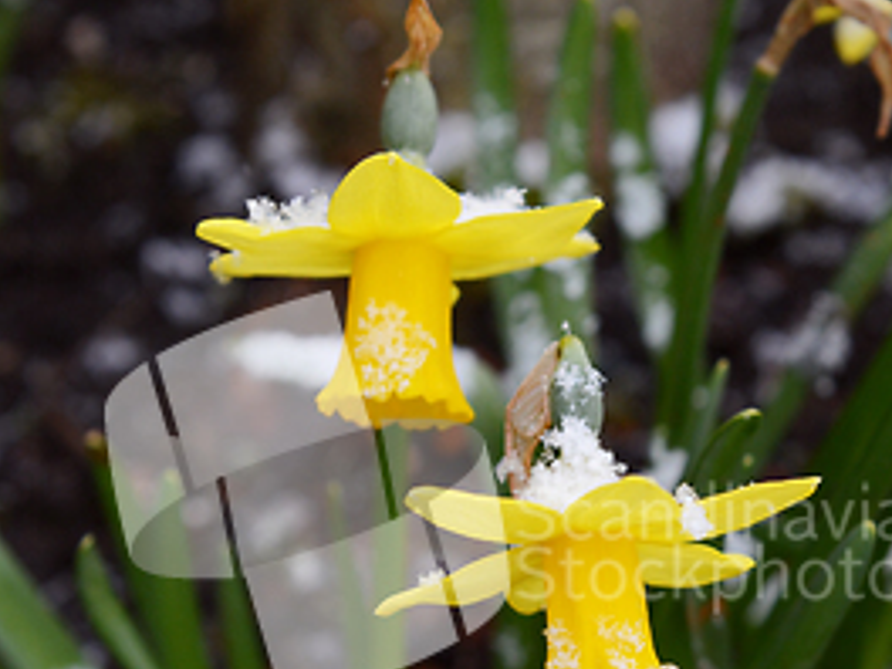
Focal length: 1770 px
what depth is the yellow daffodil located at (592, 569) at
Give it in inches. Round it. 8 inches
